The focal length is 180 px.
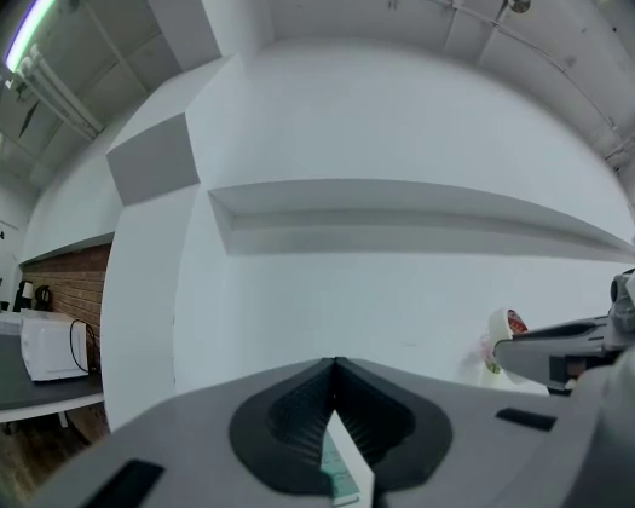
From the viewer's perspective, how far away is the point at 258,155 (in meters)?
0.453

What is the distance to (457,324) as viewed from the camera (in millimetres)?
408

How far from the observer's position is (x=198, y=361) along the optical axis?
0.362 metres

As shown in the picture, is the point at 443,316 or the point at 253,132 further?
the point at 253,132

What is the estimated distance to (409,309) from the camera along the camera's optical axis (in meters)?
0.439

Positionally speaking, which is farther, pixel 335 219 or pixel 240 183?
pixel 335 219

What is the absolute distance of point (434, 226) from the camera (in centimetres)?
50.3

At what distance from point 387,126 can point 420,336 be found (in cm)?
60.3

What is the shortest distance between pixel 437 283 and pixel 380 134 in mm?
448

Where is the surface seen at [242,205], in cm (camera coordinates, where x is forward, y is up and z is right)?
(51.0, 14.4, -21.7)

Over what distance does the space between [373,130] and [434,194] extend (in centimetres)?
24.6

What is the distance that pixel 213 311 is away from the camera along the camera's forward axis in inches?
17.79

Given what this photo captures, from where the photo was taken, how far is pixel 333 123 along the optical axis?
0.470 m

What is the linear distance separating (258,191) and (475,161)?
2.059 ft

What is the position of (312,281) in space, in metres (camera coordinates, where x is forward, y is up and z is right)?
(0.489, -0.074, -0.014)

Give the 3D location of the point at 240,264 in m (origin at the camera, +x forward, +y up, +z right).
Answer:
(0.526, -0.028, -0.231)

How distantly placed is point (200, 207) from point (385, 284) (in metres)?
0.525

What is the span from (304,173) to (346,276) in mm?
282

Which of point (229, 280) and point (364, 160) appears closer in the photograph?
point (364, 160)

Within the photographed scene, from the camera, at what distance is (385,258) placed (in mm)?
489

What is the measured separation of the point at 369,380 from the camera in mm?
71
